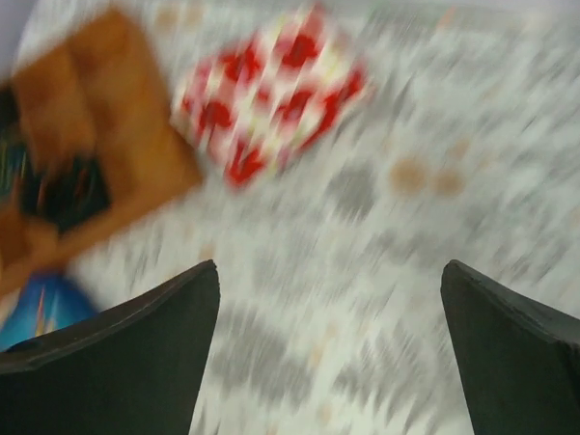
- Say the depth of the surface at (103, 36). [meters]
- Roughly 0.564 m from the viewpoint.
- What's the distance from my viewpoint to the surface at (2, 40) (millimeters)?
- Depth: 670 mm.
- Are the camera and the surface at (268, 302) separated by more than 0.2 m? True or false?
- True
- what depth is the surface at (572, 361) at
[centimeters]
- The camera is 6.3 cm from the surface at (572, 361).
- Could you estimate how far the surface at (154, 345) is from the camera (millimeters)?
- Roughly 99 mm.
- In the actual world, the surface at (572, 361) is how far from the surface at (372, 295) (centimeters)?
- I'd say 35.6 cm.
